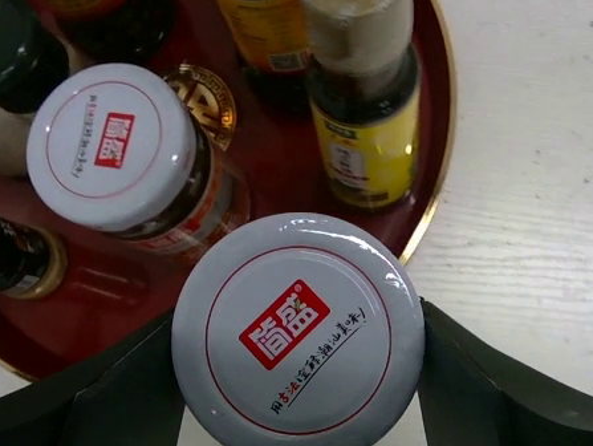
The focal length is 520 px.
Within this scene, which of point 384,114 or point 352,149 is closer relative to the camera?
point 384,114

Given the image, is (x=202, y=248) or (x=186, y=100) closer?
(x=202, y=248)

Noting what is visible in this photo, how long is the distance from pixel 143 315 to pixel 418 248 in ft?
0.476

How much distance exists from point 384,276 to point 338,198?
13.8cm

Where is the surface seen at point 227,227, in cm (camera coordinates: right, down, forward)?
(-3.2, 0.2, 24.6)

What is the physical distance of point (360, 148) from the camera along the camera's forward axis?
0.184 m

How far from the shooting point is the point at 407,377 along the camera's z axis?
0.119 metres

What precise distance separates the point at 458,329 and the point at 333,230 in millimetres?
37

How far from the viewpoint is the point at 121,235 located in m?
0.198

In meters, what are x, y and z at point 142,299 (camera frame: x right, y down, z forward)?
(-0.080, 0.040, 0.275)

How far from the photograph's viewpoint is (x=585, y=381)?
0.757 feet

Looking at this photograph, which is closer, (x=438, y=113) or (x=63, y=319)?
(x=438, y=113)

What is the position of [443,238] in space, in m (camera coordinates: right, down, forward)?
(0.074, 0.008, 0.258)

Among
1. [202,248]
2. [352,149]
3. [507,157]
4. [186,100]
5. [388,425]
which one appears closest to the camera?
[388,425]

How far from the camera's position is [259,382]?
12.0cm

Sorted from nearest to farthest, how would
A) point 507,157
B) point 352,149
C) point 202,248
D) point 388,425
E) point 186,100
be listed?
1. point 388,425
2. point 352,149
3. point 202,248
4. point 507,157
5. point 186,100

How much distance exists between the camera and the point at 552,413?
0.224ft

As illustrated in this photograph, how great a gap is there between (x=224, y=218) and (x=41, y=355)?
0.125 metres

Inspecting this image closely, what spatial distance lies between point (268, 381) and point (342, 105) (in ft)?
0.291

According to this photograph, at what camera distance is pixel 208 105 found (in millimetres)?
295

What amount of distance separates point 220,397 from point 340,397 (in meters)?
0.028

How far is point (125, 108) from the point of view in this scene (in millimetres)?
191

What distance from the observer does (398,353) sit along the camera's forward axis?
0.119 meters
